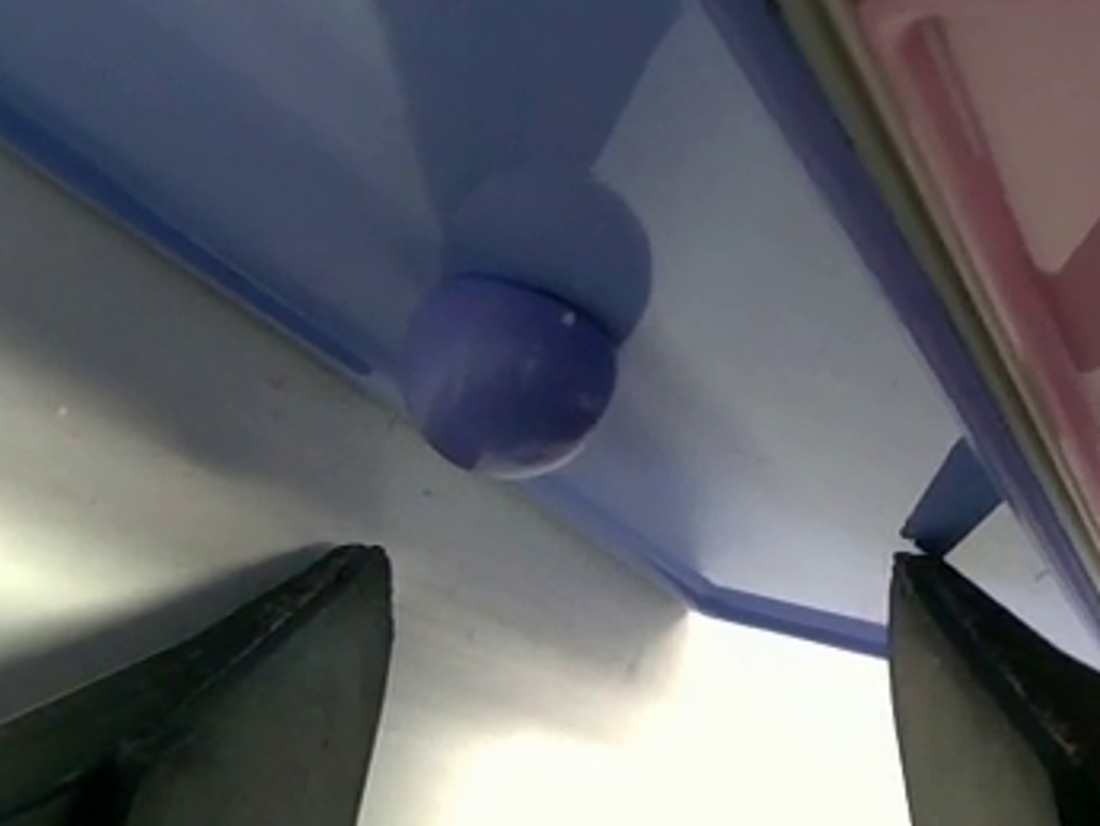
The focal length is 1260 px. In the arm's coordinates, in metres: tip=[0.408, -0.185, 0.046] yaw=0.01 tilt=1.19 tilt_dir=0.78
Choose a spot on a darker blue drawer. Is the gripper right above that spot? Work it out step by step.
Darker blue drawer: at (288, 11)
Going straight down, the gripper lands at: (426, 543)
Offset right in the picture: about -0.062 m
Offset up in the picture: about 0.056 m
Picture right, in the arm's axes = (cos(yaw), sin(yaw)) = (cos(0.01), sin(0.01)) = (1.000, 0.010)
Picture up, in the arm's axes = (-sin(yaw), cos(yaw)) = (-0.010, 1.000)
Move = offset right * picture right + offset up * picture up = -0.062 * (1.000, 0.010) + 0.056 * (-0.010, 1.000) = (-0.063, 0.055) m
Goal = tip + move = (0.408, -0.185) + (-0.063, 0.055) = (0.345, -0.130) m
Length of the move = sqrt((-0.063)^2 + 0.055^2) = 0.084 m
Lined up (within 0.02 m)? 0.084 >= 0.02, so no
